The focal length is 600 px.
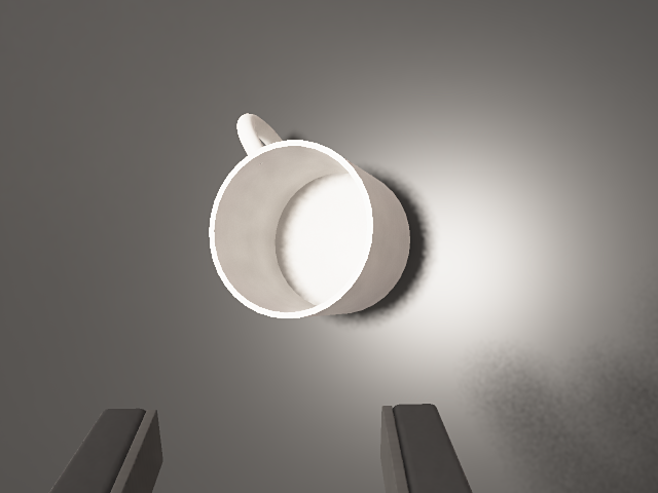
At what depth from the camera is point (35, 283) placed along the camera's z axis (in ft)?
1.536

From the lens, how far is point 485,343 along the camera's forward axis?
34.6cm

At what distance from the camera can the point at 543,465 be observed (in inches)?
12.99

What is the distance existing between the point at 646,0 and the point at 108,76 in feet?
1.194

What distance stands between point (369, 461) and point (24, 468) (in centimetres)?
27.4

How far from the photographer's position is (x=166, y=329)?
1.387 ft

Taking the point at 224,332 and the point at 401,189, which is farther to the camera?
the point at 224,332

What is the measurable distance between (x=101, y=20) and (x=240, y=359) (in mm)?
282

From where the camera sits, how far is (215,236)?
12.78 inches

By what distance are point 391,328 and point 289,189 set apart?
107 mm

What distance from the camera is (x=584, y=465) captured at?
323mm

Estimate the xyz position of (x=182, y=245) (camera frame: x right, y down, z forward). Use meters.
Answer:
(-0.103, 0.000, 0.423)

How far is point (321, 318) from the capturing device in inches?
15.05

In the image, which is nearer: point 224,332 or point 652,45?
point 652,45

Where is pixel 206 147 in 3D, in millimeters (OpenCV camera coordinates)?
(-86, -69, 422)

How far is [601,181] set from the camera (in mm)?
330
